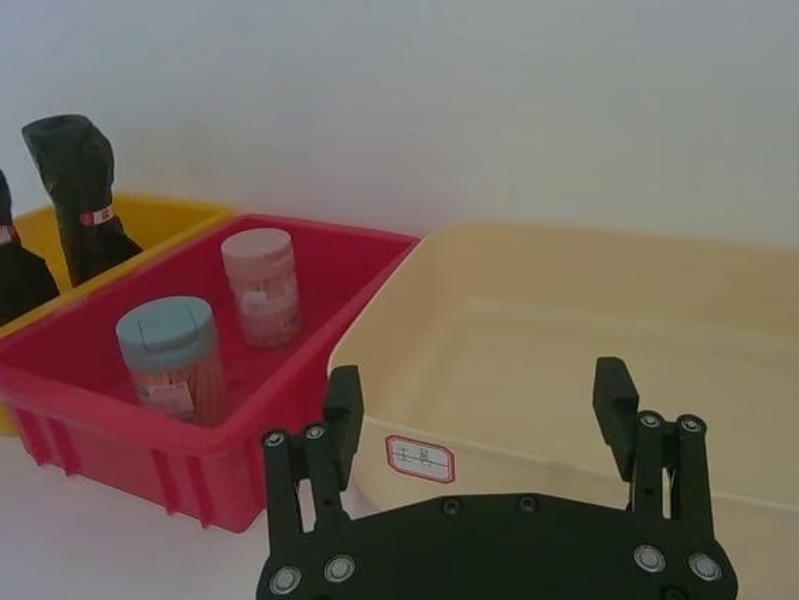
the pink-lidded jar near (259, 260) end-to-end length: 90 mm
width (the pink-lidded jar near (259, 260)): 45 mm
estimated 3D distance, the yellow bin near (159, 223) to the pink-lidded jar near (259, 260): 206 mm
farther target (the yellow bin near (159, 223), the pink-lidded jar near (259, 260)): The yellow bin
